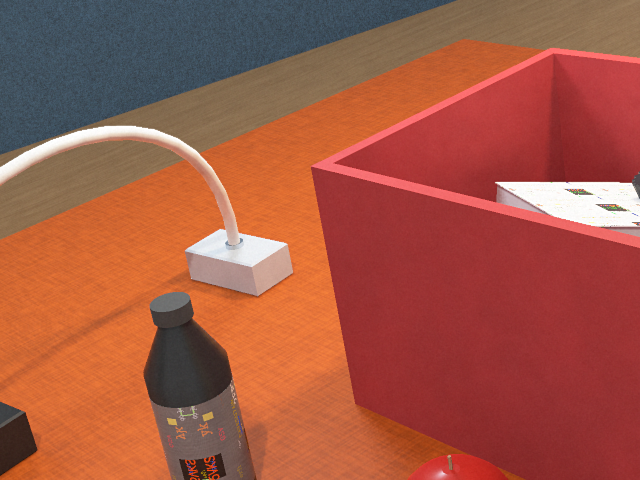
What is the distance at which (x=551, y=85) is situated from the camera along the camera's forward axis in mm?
1107

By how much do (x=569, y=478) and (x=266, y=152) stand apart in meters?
0.86

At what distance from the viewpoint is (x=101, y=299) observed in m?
1.31

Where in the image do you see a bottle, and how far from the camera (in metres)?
(194, 397), 0.878 metres

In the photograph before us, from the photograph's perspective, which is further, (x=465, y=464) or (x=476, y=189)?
(x=476, y=189)

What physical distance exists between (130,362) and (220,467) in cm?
29.3

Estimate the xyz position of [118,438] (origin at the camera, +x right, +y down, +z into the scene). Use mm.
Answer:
(-174, 171, 1053)

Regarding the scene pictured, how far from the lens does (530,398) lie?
0.86 m

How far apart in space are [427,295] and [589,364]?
14.6 centimetres

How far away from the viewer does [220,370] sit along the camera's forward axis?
88.6 cm

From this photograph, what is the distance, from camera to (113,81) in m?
4.50

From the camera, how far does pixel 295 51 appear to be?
4.86 m

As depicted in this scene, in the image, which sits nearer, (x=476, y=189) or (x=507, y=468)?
(x=507, y=468)

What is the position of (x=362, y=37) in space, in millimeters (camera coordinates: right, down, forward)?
(172, -820, 4933)

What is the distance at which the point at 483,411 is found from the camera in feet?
2.98

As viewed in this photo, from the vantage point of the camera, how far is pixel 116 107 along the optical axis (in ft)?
14.87

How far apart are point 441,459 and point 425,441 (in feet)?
0.50

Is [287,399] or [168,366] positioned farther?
[287,399]
